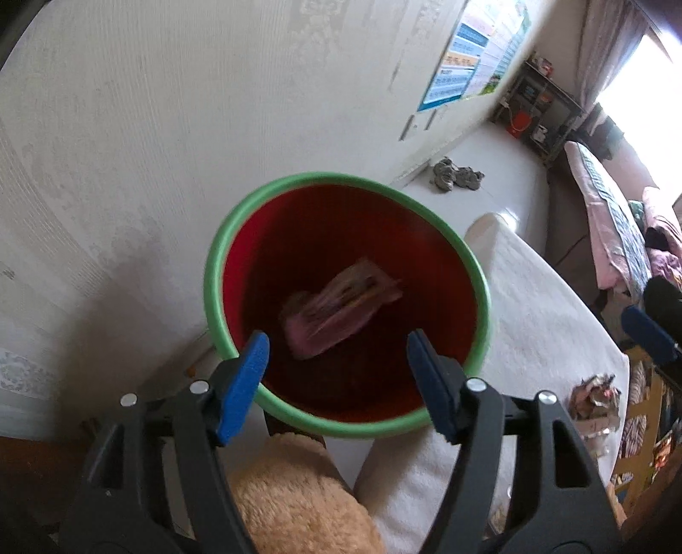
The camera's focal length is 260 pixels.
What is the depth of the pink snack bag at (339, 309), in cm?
29.2
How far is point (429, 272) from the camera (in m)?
0.27
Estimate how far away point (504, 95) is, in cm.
153.7
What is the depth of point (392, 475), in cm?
16.3
